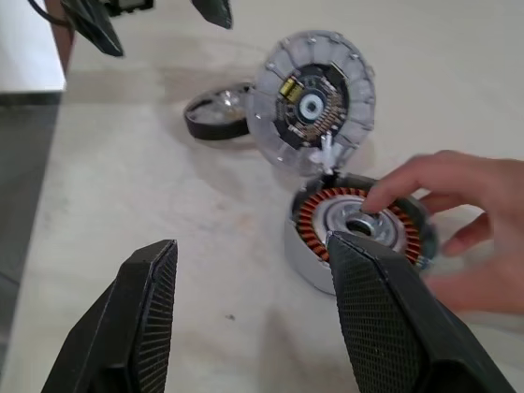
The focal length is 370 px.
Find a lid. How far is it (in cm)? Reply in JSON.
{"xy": [311, 98], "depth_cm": 24.9}
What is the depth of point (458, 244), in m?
0.24
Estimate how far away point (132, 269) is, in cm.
7.7
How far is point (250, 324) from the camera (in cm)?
20.9
